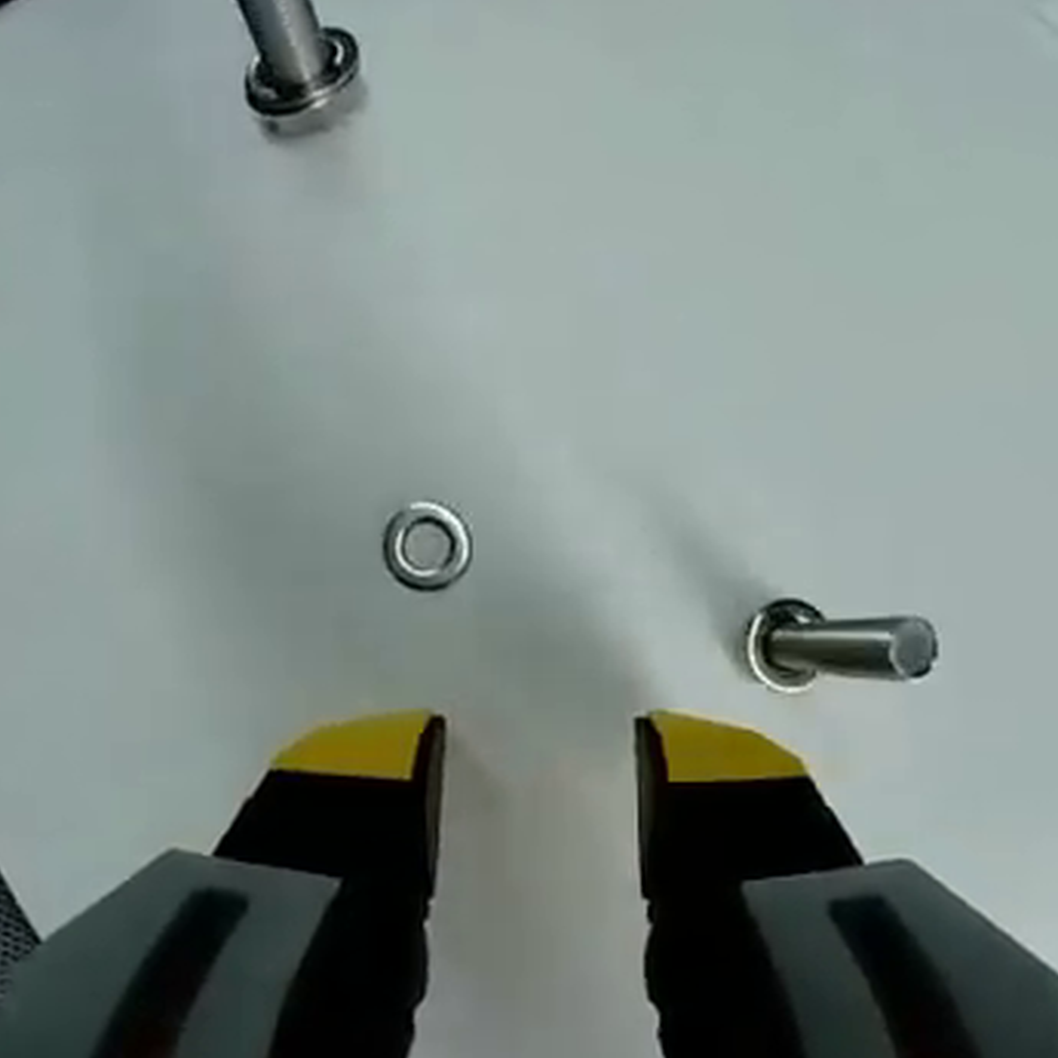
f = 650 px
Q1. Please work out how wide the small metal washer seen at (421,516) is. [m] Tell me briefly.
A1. Somewhere near 0.019 metres.

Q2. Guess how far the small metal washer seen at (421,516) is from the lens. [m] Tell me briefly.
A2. Maybe 0.143 metres.

